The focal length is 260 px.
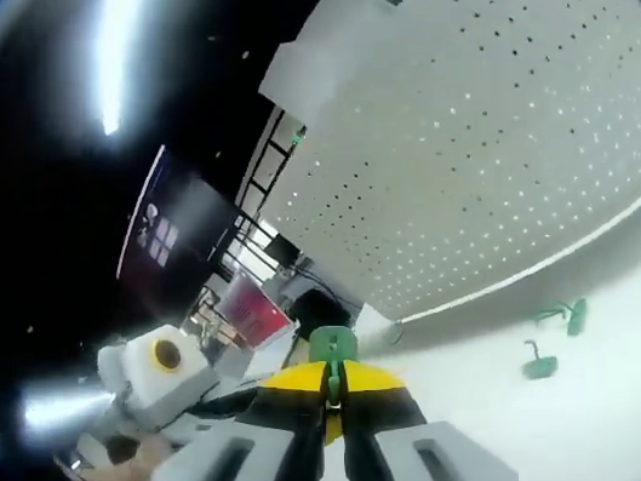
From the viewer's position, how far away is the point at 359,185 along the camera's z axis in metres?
0.346

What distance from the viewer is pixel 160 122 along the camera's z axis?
1.973 metres

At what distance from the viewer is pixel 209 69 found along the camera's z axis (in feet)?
6.297

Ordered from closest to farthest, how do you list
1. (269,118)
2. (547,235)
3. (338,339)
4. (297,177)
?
(338,339), (547,235), (297,177), (269,118)

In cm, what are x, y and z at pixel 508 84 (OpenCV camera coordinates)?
(18.8, -16.0, 17.0)

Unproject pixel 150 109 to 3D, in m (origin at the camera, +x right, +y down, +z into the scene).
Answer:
(-1.561, -1.190, 1.737)

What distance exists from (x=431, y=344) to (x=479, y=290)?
0.124 m

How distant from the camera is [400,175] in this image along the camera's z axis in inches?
12.03

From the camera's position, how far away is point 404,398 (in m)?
0.073

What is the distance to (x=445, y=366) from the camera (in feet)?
1.062

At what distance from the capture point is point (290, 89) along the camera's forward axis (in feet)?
8.788

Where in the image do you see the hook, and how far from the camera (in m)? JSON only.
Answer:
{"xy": [332, 344], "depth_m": 0.123}

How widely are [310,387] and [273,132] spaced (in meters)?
4.304

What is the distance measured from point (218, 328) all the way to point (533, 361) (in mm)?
5061

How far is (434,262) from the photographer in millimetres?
369

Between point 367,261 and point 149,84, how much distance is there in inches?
90.60

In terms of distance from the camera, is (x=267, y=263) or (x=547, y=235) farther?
(x=267, y=263)

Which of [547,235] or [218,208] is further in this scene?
[218,208]
